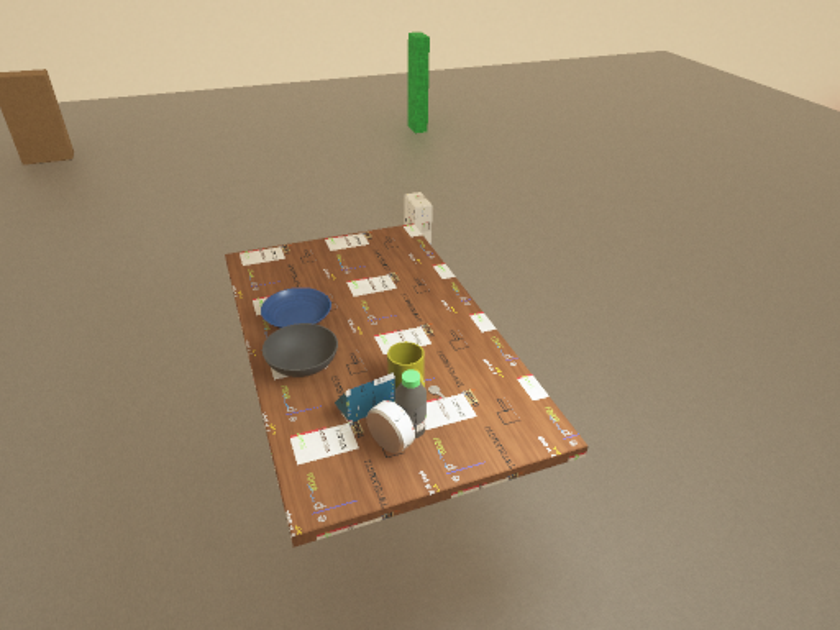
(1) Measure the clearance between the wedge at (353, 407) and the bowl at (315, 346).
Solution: About 7 cm.
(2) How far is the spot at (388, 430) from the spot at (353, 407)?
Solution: About 10 cm.
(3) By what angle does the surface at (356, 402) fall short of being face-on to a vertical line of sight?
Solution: About 90°.
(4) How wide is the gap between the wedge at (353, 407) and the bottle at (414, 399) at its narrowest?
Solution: About 4 cm.
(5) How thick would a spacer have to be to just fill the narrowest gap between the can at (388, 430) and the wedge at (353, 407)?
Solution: About 3 cm.
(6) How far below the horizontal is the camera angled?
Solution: About 36°.
